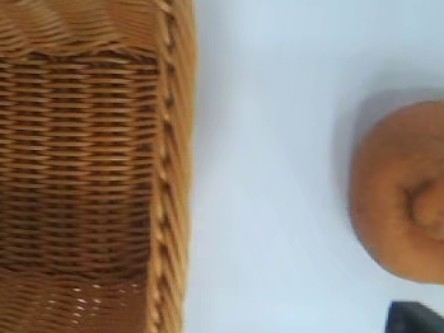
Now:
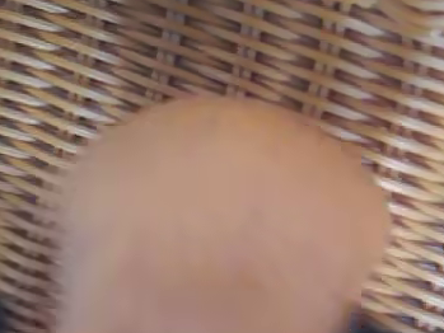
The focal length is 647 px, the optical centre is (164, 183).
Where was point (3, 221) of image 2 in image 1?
out of view
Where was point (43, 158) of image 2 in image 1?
out of view
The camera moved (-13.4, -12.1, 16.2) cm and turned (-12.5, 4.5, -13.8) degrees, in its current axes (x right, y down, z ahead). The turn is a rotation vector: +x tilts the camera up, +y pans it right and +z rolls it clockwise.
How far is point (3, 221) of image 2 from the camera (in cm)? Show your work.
Same point in image 1: out of view, so can't triangulate
Depth by eye ≈ 19.0 cm
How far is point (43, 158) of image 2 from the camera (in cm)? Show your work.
Same point in image 1: out of view, so can't triangulate
Depth by eye ≈ 18.3 cm
